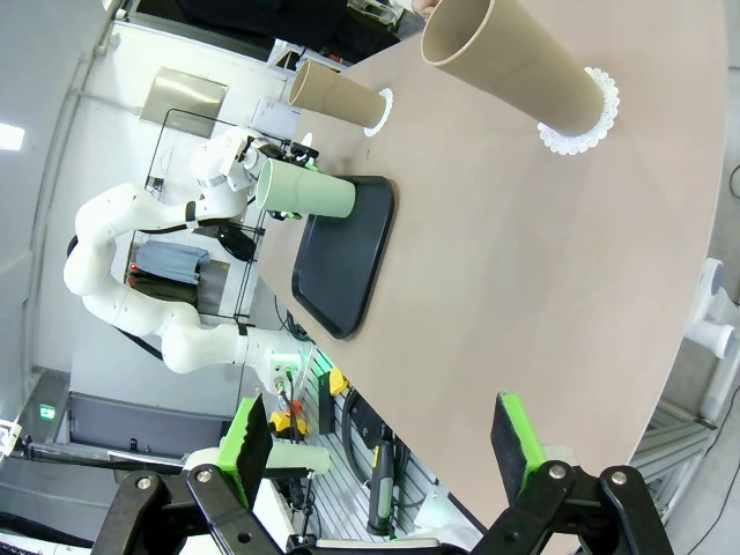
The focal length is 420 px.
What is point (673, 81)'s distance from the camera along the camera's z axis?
0.252 metres

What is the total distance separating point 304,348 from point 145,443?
175.35 inches

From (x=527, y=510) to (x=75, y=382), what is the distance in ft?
17.055

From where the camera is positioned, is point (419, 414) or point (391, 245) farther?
point (391, 245)

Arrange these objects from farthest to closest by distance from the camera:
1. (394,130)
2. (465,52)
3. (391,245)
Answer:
(394,130), (391,245), (465,52)

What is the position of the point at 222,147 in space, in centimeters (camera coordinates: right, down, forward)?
(-30.7, -29.2, 78.7)

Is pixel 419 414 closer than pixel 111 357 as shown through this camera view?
Yes

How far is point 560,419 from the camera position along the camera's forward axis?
31.2 centimetres

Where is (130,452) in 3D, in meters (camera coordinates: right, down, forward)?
(-2.964, 1.992, 4.255)

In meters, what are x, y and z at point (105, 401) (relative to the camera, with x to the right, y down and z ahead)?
(-3.082, 1.294, 4.037)

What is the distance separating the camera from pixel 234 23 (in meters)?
2.097

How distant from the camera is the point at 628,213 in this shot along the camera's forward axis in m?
0.289

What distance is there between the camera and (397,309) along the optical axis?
553 mm

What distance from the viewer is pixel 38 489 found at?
2.393m

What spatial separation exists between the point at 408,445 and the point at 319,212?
0.417 metres

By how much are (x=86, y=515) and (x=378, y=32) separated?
13.856ft

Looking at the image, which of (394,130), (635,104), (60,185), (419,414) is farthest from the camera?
(60,185)

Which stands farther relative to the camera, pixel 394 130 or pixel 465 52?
pixel 394 130

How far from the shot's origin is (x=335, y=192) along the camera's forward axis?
69.7cm

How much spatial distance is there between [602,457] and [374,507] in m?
0.506

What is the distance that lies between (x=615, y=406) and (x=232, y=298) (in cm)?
456.8

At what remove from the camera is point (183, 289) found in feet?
13.430

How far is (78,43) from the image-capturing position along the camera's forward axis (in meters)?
2.576
